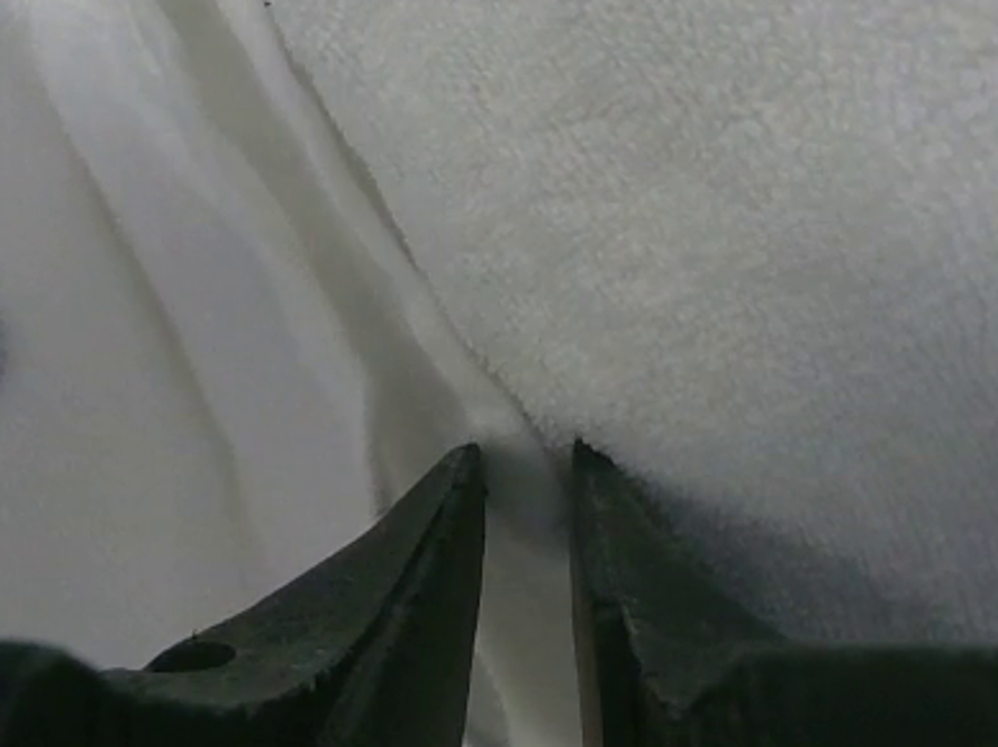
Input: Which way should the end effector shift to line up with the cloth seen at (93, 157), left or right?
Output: left
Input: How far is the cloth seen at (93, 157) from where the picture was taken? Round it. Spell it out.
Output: seven inches
